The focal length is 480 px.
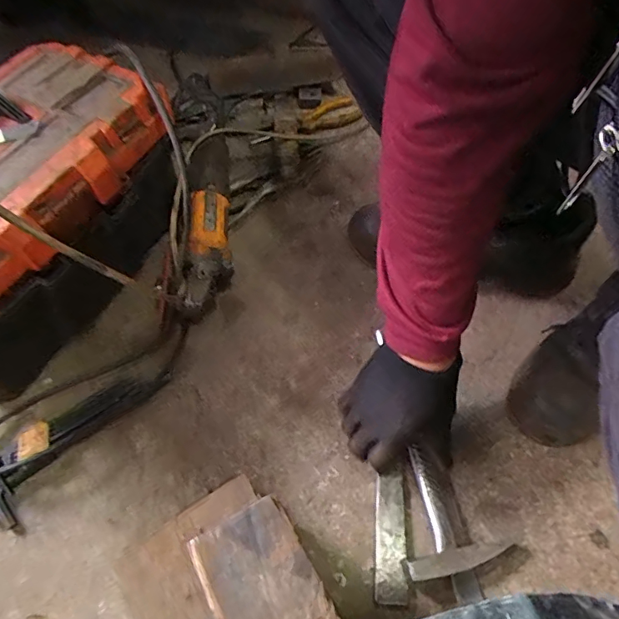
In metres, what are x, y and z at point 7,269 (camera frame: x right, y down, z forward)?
(-0.281, -0.037, 0.451)

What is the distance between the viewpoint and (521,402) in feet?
1.78

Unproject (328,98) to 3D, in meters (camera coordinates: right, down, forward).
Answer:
(0.032, -0.362, 0.833)

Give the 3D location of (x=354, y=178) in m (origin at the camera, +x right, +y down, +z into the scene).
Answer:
(0.070, -0.204, 0.757)

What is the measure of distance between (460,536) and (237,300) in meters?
0.39

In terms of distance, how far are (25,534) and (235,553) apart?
26.3cm

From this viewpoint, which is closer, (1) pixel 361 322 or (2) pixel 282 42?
(1) pixel 361 322

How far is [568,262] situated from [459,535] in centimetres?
36.4

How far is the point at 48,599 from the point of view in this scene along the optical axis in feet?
1.57

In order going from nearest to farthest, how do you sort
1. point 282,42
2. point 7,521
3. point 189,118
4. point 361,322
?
point 7,521, point 361,322, point 189,118, point 282,42

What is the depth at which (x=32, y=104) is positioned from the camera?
524 millimetres

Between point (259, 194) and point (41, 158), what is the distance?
1.020 ft

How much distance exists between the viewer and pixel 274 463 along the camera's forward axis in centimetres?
55.3

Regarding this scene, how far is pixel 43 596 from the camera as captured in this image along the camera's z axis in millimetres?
481

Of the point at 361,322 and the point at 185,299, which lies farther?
the point at 361,322

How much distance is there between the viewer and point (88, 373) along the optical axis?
23.21 inches

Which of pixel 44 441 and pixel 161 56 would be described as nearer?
pixel 44 441

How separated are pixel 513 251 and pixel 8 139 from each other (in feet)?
1.82

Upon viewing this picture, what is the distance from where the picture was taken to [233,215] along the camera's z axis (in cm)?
70.3

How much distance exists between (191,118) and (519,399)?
0.64 meters

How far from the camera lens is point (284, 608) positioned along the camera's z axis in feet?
1.25

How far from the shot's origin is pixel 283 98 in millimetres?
812

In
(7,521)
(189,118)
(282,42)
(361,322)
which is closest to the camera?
(7,521)
